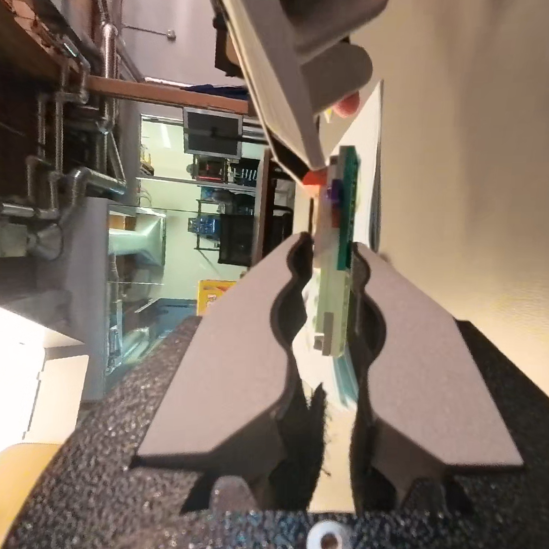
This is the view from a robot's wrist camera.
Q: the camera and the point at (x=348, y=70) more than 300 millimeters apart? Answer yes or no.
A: no
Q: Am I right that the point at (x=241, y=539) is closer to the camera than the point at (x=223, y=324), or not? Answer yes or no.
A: yes
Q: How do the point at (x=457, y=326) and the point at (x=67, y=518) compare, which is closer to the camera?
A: the point at (x=67, y=518)
